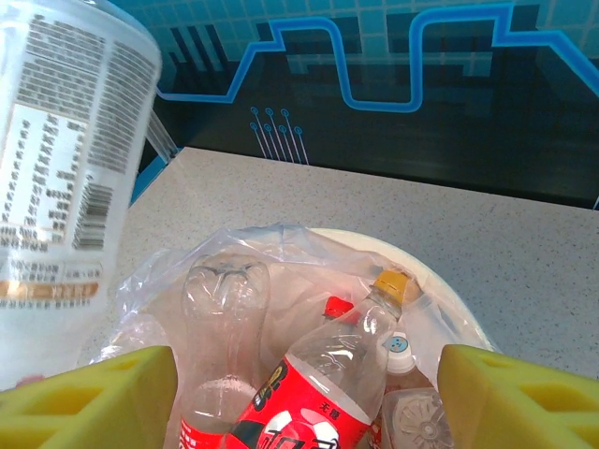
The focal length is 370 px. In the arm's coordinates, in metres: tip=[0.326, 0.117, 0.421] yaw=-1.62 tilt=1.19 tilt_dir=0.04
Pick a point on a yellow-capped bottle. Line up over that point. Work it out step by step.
Yellow-capped bottle: at (393, 282)
Spot straight below the gripper: below the picture
Offset right in the picture ≈ 0.030 m
Offset up in the picture ≈ 0.102 m
Picture right, in the arm's axes = (cos(yaw), sin(yaw)) = (cos(-1.62), sin(-1.62)) = (-0.049, -0.999)
Picture up, in the arm's axes = (-sin(yaw), cos(yaw)) = (0.999, -0.049)
Move = offset right × picture right + offset up × picture up = 0.030 × (-0.049, -0.999) + 0.102 × (0.999, -0.049) = (0.100, -0.035) m
Target = tip + move = (0.326, 0.117) + (0.100, -0.035) = (0.426, 0.082) m
Distance to move = √(0.100² + (-0.035)²) = 0.106 m
Lined up before moving (within 0.02 m)? 0.106 ≥ 0.02, so no
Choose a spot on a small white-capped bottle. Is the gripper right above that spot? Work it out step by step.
Small white-capped bottle: at (400, 345)
Spot straight below the gripper: below the picture
Offset right in the picture ≈ 0.028 m
Offset up in the picture ≈ 0.070 m
Picture right, in the arm's axes = (cos(yaw), sin(yaw)) = (cos(-1.62), sin(-1.62)) = (-0.049, -0.999)
Picture up, in the arm's axes = (-sin(yaw), cos(yaw)) = (0.999, -0.049)
Move = offset right × picture right + offset up × picture up = 0.028 × (-0.049, -0.999) + 0.070 × (0.999, -0.049) = (0.069, -0.031) m
Target = tip + move = (0.326, 0.117) + (0.069, -0.031) = (0.395, 0.086) m
Distance to move = √(0.069² + (-0.031)²) = 0.076 m
Lined up (within 0.02 m)? 0.076 ≥ 0.02, so no
